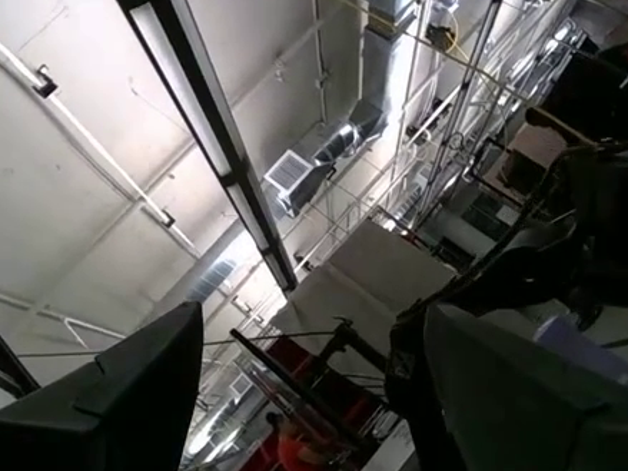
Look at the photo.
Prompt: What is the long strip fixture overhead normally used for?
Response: It's normally used to light the room.

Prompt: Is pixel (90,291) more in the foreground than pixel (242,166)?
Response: no

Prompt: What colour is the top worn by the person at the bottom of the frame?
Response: It's a red-orange colour.

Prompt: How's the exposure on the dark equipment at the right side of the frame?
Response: It's underexposed, with most of the detail lost in shadow.

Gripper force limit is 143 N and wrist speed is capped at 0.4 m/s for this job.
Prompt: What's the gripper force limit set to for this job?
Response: The gripper force limit is 143 N.

